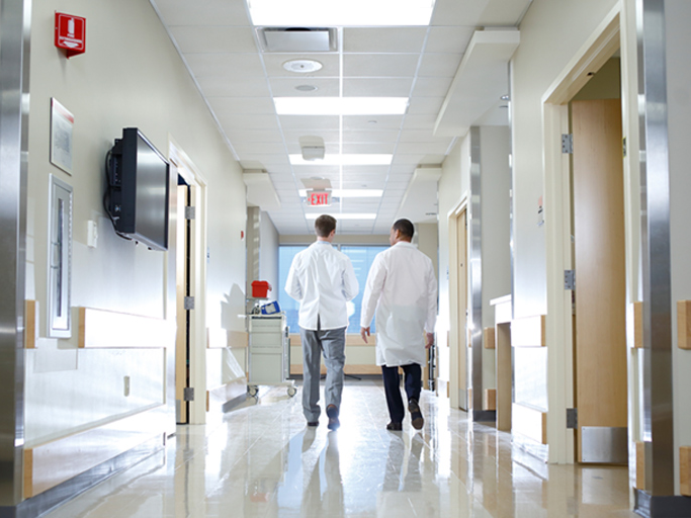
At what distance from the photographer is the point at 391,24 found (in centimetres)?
464

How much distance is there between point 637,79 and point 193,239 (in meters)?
4.16

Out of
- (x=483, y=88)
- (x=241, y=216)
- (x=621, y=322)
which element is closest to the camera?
(x=621, y=322)

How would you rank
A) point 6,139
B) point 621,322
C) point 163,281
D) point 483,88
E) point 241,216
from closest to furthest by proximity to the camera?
point 6,139, point 621,322, point 163,281, point 483,88, point 241,216

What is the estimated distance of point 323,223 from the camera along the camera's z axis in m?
5.49

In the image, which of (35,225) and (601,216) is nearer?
(35,225)

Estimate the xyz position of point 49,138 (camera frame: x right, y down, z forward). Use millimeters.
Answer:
(-1156, -472, 2815)

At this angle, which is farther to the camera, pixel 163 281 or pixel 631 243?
pixel 163 281

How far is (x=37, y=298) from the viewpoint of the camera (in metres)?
2.67

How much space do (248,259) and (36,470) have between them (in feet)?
29.0

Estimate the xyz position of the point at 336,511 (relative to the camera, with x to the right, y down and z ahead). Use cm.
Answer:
(-3, 92, 262)

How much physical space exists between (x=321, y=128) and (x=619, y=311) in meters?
3.96

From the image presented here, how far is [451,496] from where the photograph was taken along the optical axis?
9.54 feet

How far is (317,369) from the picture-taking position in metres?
5.30

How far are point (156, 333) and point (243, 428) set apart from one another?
1341 mm

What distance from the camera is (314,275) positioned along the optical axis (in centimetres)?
541

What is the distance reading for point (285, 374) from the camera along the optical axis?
29.8 ft

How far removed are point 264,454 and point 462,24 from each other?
296 centimetres

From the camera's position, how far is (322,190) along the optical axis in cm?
951

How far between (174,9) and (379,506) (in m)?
3.23

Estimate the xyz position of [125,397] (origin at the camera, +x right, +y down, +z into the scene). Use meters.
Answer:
(-1.16, 0.73, 3.80)

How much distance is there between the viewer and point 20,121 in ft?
8.39

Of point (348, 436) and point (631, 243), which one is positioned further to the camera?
point (348, 436)
